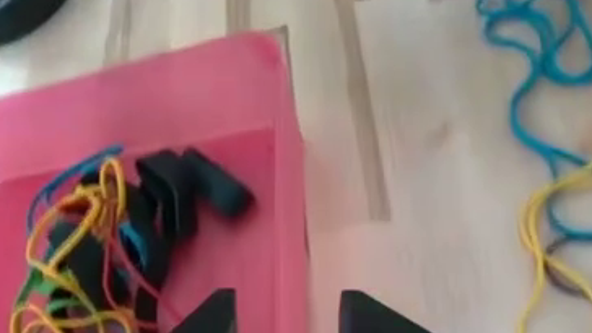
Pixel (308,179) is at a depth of two hundred ninety-five millimetres.
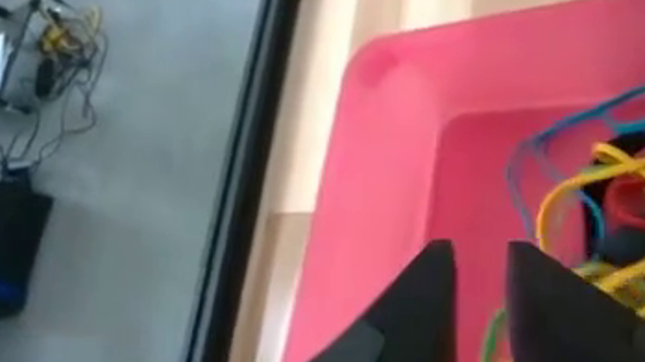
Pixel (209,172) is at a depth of one thousand nine hundred thirty-two millimetres.
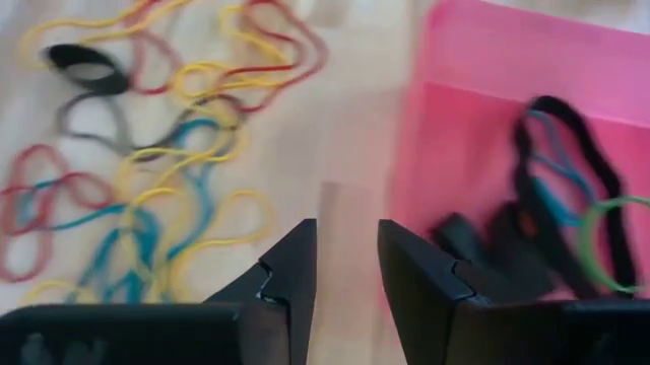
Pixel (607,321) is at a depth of thirty-six millimetres.
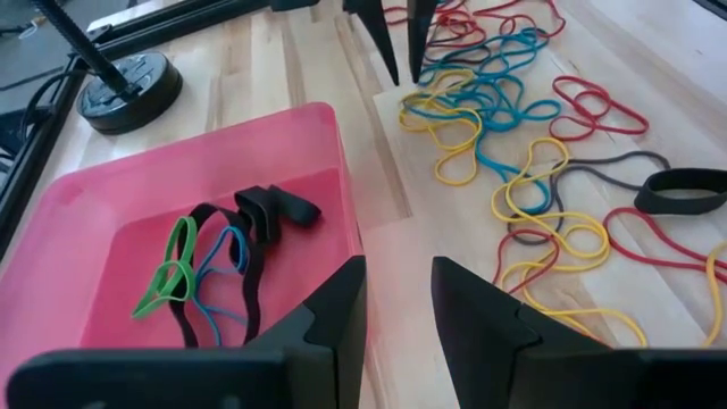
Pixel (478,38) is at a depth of three hundred eighty-eight millimetres.
